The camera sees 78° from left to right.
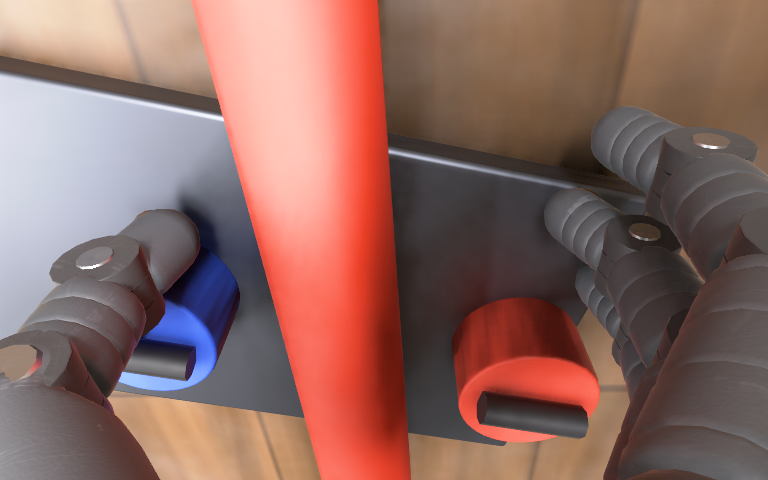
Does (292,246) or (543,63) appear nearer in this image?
(292,246)

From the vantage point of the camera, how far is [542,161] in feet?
0.47

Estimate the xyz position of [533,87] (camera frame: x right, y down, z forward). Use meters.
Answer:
(0.041, -0.042, 0.132)

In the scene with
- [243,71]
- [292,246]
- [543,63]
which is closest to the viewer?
[243,71]

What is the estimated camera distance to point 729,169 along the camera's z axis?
0.274 feet

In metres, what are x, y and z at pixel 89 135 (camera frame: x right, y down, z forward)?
(-0.081, -0.029, 0.131)

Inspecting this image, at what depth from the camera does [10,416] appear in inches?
2.90

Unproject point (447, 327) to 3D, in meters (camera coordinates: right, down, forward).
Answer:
(0.023, 0.031, 0.169)

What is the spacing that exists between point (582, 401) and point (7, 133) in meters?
0.18

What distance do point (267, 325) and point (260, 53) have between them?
0.363 ft

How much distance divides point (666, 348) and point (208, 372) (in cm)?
12.4

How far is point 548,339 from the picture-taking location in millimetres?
145

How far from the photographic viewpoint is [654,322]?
3.57 inches

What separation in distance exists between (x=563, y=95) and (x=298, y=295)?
0.09 metres

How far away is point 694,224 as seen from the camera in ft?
0.27

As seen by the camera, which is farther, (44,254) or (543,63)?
(44,254)

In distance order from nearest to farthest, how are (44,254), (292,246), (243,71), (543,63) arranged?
(243,71) → (292,246) → (543,63) → (44,254)

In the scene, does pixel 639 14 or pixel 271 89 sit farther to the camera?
pixel 639 14

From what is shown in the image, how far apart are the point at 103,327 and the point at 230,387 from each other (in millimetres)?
104

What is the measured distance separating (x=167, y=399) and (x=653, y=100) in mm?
223

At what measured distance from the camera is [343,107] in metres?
0.09

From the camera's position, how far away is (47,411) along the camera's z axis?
0.245 feet

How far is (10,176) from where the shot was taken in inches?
5.49
